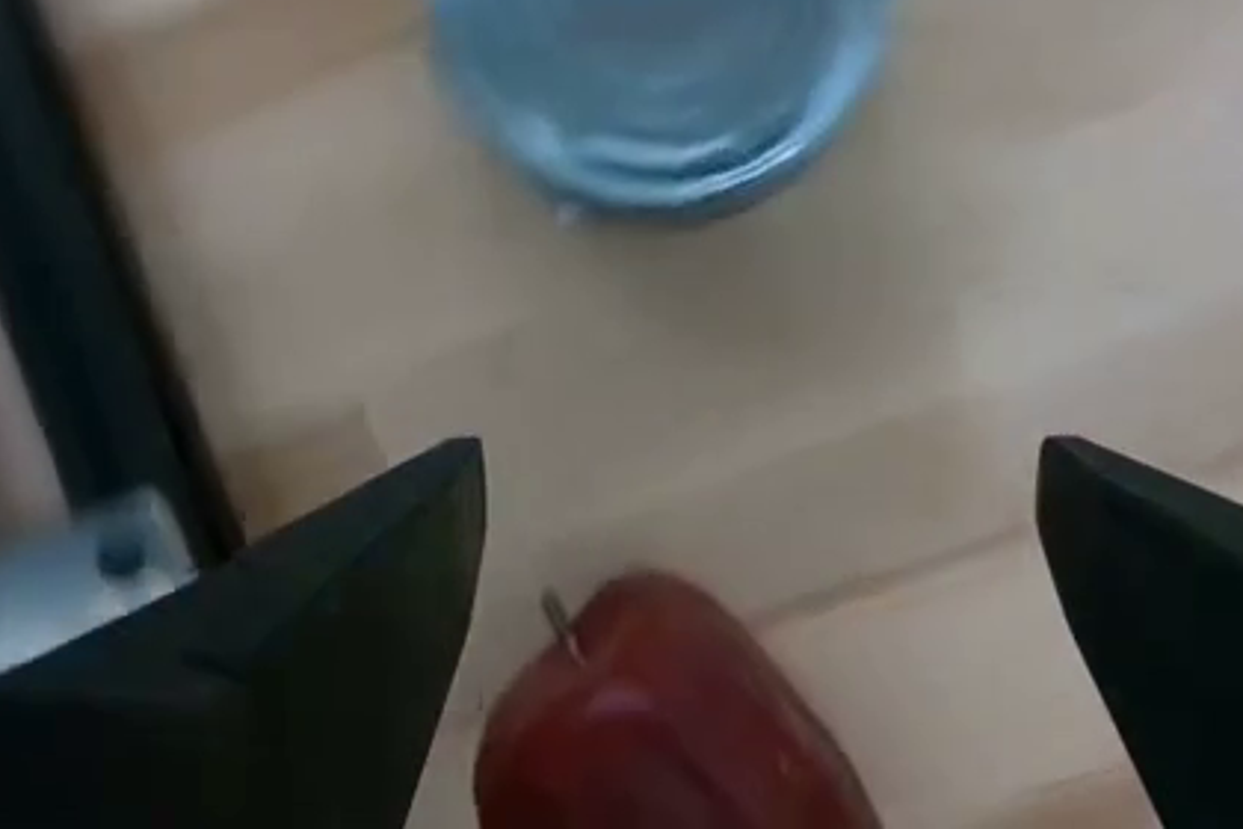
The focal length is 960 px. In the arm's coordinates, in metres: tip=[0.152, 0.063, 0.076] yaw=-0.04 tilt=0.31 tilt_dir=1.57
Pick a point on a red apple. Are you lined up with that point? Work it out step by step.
Red apple: at (655, 729)
Going straight down, the gripper lands at: (735, 376)
Error right in the picture ≈ -0.015 m
Error up in the picture ≈ -0.053 m
Picture right, in the arm's axes = (cos(yaw), sin(yaw)) = (cos(-0.04), sin(-0.04)) = (0.999, -0.040)
Picture up, in the arm's axes = (-sin(yaw), cos(yaw)) = (0.040, 0.999)
Move = error right · picture right + error up · picture up = -0.015 · (0.999, -0.040) + (-0.053) · (0.040, 0.999) = (-0.017, -0.052) m
Target = tip + move = (0.152, 0.063) + (-0.017, -0.052) = (0.135, 0.011) m
Length of the move = √((-0.017)² + (-0.052)²) = 0.055 m
Lined up (within 0.02 m)? 0.055 ≥ 0.02, so no
